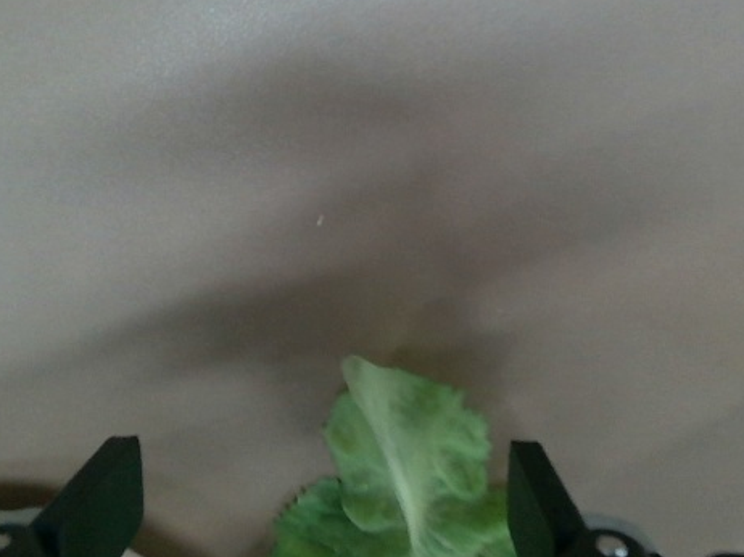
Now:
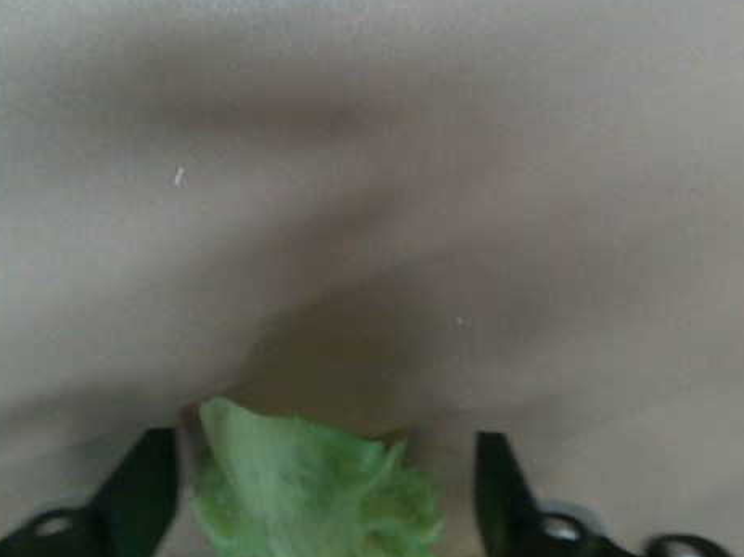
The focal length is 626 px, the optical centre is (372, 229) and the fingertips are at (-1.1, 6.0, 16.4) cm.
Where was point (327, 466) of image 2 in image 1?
[417, 401]
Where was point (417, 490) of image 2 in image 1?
[472, 420]
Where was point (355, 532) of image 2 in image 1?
[433, 448]
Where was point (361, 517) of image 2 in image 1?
[437, 438]
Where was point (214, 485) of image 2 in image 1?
[340, 418]
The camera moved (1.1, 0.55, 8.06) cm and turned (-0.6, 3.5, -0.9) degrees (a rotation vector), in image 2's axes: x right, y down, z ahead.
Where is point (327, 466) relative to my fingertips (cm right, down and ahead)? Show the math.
Match in image 1: (417, 401)
Lens distortion: small
Corrected for the turn = (417, 401) rotated by (0.6, -3.5, 0.9) degrees = (376, 394)
Shift in y = 394 − 466 = -72 px
Pixels from centre = 394 − 229 = 165 px
Depth = (focal length × move down − pixels from centre × move ahead) / shift = (626 × 0.55 − 165 × 8.06) / (-72) = (344.3 − 1329.9) / (-72) = -985.6 / (-72) = 13.7 cm
Right of the camera = (x − centre x) × depth / focal length = (327 − 372) × 13.7 / 626 = -1.0 cm
Down from the camera = (y − centre y) × depth / focal length = (466 − 229) × 13.7 / 626 = 5.2 cm
From the fingertips = (right, down, depth) − fingertips = (-1.0, 5.2, 13.7) − (-1.1, 6.0, 16.4) = (0.1, -0.8, -2.7) cm
Between the fingers? maybe
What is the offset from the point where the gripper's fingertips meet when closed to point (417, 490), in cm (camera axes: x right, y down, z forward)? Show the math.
Match in image 1: (472, 420)
Lens distortion: small
Corrected for the turn = (472, 420) rotated by (0.6, -3.5, 0.9) degrees = (430, 413)
Shift in y = 413 − 490 = -77 px
Pixels from centre = 413 − 229 = 184 px
Depth = (focal length × move down − pixels from centre × move ahead) / shift = (626 × 0.55 − 184 × 8.06) / (-77) = (344.3 − 1483.04) / (-77) = -1138.74 / (-77) = 14.8 cm
Right of the camera = (x − centre x) × depth / focal length = (417 − 372) × 14.8 / 626 = 1.1 cm
Down from the camera = (y − centre y) × depth / focal length = (490 − 229) × 14.8 / 626 = 6.2 cm
From the fingertips = (right, down, depth) − fingertips = (1.1, 6.2, 14.8) − (-1.1, 6.0, 16.4) = (2.2, 0.2, -1.6) cm
Between the fingers? maybe
